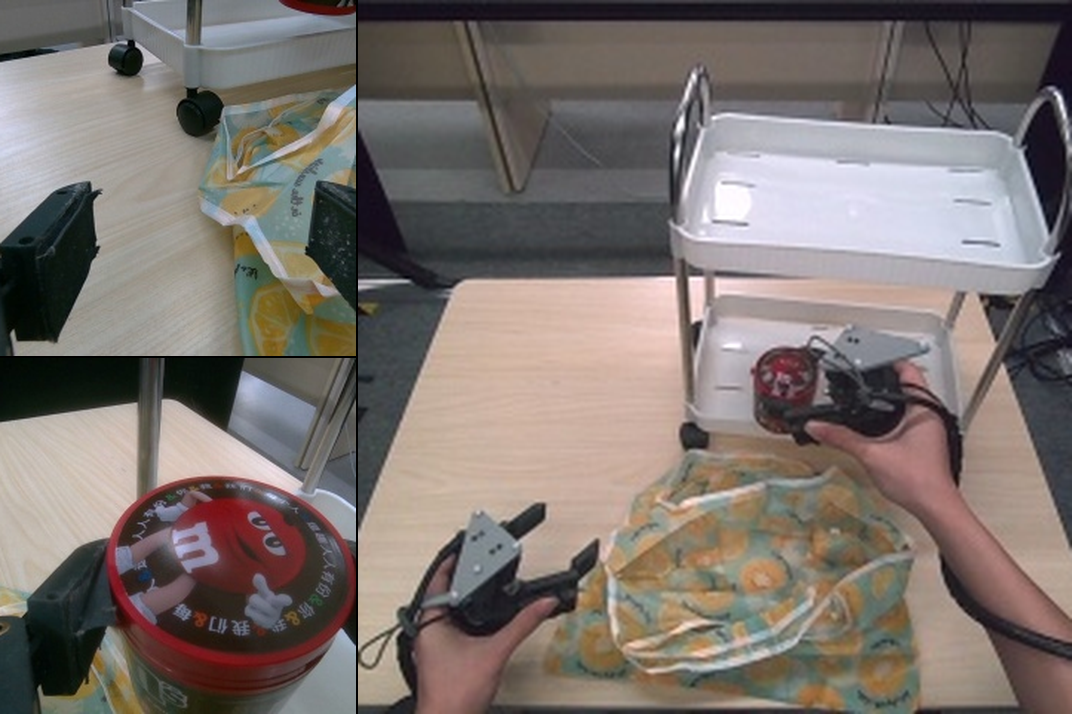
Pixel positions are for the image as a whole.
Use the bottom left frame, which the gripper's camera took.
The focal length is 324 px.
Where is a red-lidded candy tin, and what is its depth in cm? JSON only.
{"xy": [230, 573], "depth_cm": 7.6}
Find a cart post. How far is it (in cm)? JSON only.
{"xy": [149, 425], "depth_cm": 16.4}
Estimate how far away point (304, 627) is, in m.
0.068
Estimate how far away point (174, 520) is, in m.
0.088
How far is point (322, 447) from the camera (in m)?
0.259
